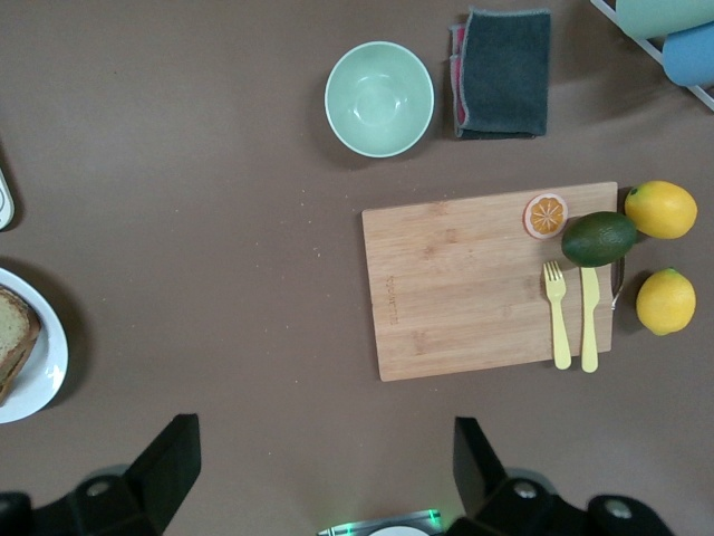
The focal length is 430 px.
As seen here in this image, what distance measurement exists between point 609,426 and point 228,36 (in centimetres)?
75.5

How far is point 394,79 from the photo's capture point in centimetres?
49.0

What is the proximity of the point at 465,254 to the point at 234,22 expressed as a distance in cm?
39.1

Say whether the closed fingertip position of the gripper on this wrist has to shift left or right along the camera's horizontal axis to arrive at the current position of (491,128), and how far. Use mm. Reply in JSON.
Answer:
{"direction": "right", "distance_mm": 164}

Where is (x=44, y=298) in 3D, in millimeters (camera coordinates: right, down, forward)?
(-391, 36, 529)

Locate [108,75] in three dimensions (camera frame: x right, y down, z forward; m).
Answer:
(-0.293, -0.227, 0.499)

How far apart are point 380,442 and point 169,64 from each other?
577mm

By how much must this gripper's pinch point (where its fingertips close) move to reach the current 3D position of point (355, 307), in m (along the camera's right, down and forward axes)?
(0.005, -0.009, 0.422)

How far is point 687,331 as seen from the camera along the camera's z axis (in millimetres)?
621

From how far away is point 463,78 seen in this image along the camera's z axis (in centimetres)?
49.7

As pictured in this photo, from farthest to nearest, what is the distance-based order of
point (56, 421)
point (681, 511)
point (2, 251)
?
point (681, 511) > point (56, 421) > point (2, 251)

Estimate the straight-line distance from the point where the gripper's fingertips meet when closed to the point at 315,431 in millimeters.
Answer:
503

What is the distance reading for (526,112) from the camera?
51.1 cm

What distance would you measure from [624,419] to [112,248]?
77.3 centimetres

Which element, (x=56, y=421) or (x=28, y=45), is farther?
(x=56, y=421)

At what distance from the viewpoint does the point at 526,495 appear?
10.1 centimetres

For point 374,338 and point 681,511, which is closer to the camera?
point 374,338

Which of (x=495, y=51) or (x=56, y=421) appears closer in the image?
(x=495, y=51)

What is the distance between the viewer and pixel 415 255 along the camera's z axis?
0.557 m

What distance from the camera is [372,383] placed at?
61.6 cm

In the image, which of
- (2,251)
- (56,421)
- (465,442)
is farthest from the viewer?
(56,421)

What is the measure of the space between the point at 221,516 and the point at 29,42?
0.681 metres

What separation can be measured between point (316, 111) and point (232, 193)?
5.72 inches

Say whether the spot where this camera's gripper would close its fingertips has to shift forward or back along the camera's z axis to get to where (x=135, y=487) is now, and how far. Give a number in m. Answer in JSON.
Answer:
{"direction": "back", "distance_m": 0.052}

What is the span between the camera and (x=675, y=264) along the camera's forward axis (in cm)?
59.3

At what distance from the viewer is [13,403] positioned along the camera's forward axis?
57.3 cm

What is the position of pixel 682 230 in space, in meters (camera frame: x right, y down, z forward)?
(0.396, -0.048, 0.525)
